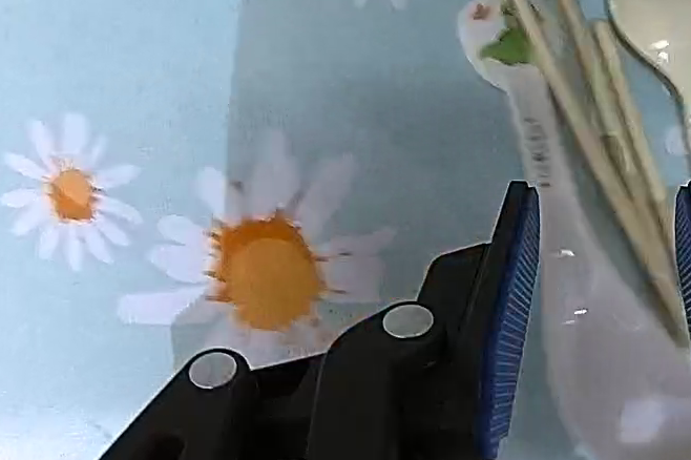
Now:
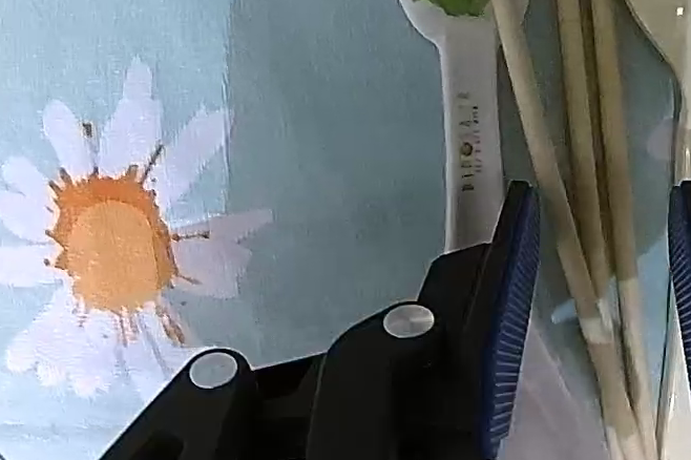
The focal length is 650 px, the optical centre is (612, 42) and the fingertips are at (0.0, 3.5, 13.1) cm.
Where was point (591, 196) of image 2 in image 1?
[636, 183]
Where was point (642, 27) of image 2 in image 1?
[643, 58]
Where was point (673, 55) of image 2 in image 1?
[671, 75]
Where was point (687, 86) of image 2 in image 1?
[685, 97]
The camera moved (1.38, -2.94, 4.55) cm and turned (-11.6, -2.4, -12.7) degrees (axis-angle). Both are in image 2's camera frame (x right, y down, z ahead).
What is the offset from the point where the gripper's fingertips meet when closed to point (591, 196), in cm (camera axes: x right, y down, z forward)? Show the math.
Same point in image 1: (636, 183)
Lens distortion: small
Without the rotation = (636, 183) rotated by (11.6, 2.4, 12.7) degrees = (646, 55)
Shift in y = 55 - 196 = -141 px
Pixels from centre = 55 - 42 = 13 px
Depth = (focal length * move down - pixels from centre * move ahead) / shift = (650 * (-2.94) - 13 * 4.55) / (-141) = (-1911 - 59.15) / (-141) = -1970.15 / (-141) = 14.0 cm
Right of the camera = (x - centre x) * depth / focal length = (591 - 612) * 14.0 / 650 = -0.5 cm
Down from the camera = (y - centre y) * depth / focal length = (196 - 42) * 14.0 / 650 = 3.3 cm
From the fingertips = (right, down, depth) - fingertips = (-0.5, 3.3, 14.0) - (0.0, 3.5, 13.1) = (-0.5, -0.2, 0.9) cm
If I closed now, would that point be between the fingertips? maybe
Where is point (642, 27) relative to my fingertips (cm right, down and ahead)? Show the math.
Same point in image 1: (643, 58)
Lens distortion: small
Without the rotation = (643, 58) rotated by (11.6, 2.4, 12.7) degrees = (681, -64)
Shift in y = -64 - 27 = -91 px
Pixels from centre = -64 - 42 = -106 px
Depth = (focal length * move down - pixels from centre * move ahead) / shift = (650 * (-2.94) - (-106) * 4.55) / (-91) = (-1911 - (-482.3)) / (-91) = -1428.7 / (-91) = 15.7 cm
Right of the camera = (x - centre x) * depth / focal length = (642 - 612) * 15.7 / 650 = 0.7 cm
Down from the camera = (y - centre y) * depth / focal length = (27 - 42) * 15.7 / 650 = -0.4 cm
From the fingertips = (right, down, depth) - fingertips = (0.7, -0.4, 15.7) - (0.0, 3.5, 13.1) = (0.7, -3.9, 2.6) cm
If I closed now, would that point be between the fingertips? no
